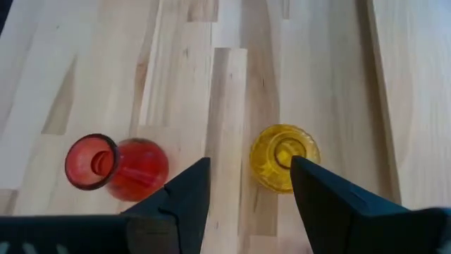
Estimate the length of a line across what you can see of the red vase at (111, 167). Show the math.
True size ≈ 9.9 cm
Edge pixels: (65, 162), (168, 173)
Apparent size = √((168 − 65)² + (173 − 162)²) = 104 px
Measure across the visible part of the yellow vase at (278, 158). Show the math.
True size ≈ 5.8 cm
Edge pixels: (257, 182), (305, 131)
Apparent size = √((305 − 257)² + (182 − 131)²) = 70 px
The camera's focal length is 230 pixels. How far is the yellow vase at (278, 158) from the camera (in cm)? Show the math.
Depth = focal length × true size / apparent size = 230 × 5.8 / 70 = 19.1 cm
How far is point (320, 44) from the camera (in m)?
0.301
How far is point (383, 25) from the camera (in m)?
0.255
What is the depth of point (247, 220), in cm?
25.3
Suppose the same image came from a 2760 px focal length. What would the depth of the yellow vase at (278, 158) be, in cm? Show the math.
Depth = focal length × true size / apparent size = 2760 × 5.8 / 70 = 228.7 cm
